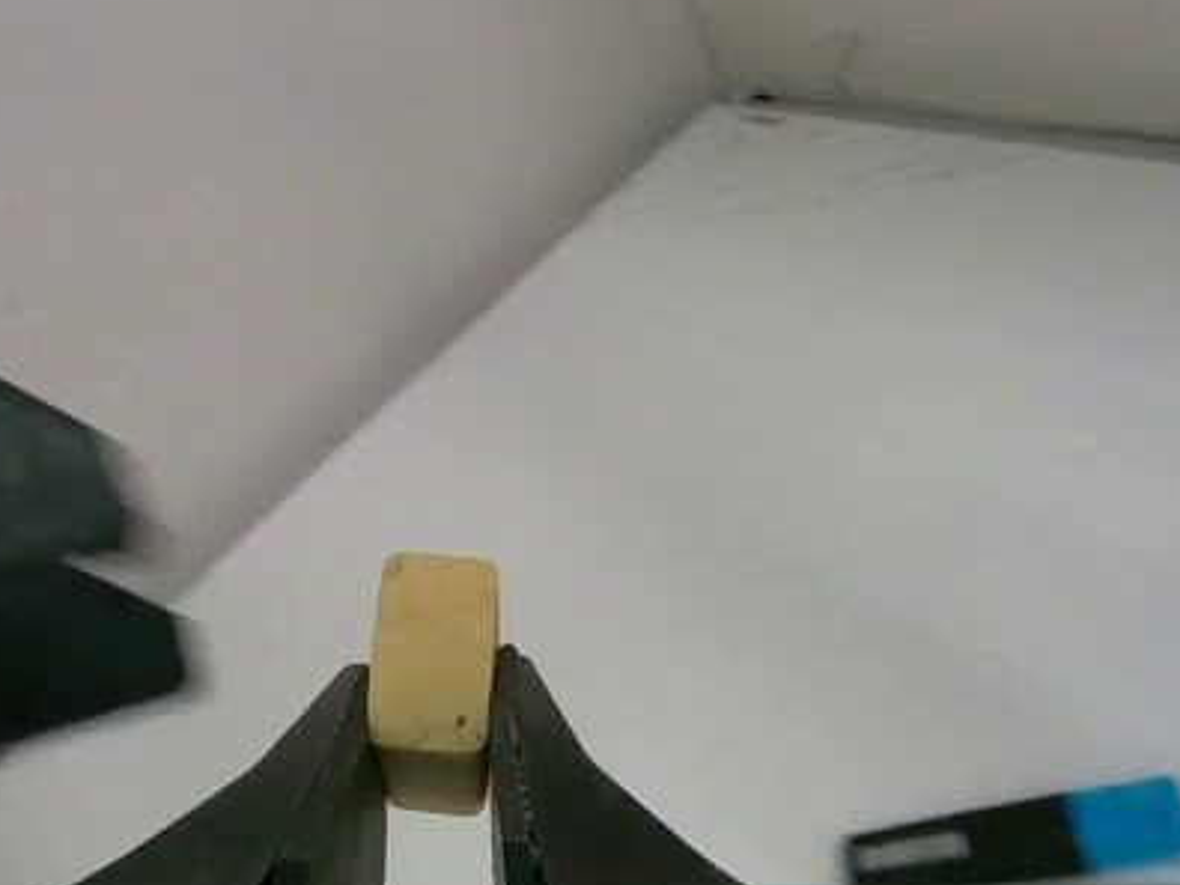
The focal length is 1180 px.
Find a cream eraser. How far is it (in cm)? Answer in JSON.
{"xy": [436, 668], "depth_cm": 12.7}
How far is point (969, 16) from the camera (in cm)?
61.4
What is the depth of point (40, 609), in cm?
18.0
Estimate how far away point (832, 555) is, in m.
0.489
